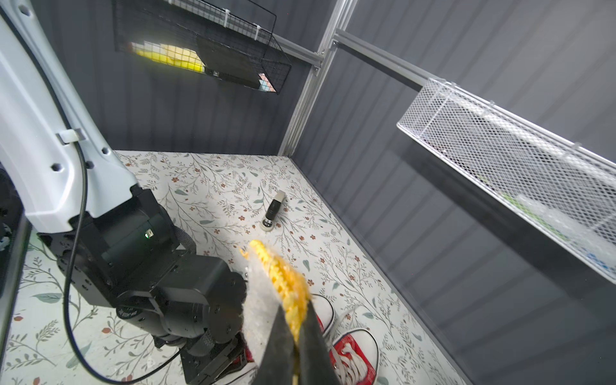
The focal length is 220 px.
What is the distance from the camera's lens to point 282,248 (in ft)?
1.84

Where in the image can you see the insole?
(280, 277)

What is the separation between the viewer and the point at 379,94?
660mm

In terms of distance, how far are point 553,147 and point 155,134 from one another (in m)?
0.90

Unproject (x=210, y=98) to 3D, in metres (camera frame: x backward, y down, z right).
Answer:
(-0.675, -0.262, -0.275)

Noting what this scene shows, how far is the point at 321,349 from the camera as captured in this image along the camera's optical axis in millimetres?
66

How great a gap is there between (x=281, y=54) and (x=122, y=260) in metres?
0.70

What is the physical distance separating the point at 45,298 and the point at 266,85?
566 mm

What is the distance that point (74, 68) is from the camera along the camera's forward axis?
47.7 centimetres

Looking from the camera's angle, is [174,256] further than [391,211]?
No

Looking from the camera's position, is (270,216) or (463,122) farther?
(270,216)

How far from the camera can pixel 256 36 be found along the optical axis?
2.024ft

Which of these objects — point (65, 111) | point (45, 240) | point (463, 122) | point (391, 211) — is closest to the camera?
point (65, 111)

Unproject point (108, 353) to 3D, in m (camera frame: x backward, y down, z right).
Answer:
(-0.300, 0.214, -0.264)

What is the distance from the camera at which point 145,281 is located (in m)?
0.20

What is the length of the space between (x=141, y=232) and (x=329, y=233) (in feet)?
1.80

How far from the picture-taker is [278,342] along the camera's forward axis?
6.9 centimetres

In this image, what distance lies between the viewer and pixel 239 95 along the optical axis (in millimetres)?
720
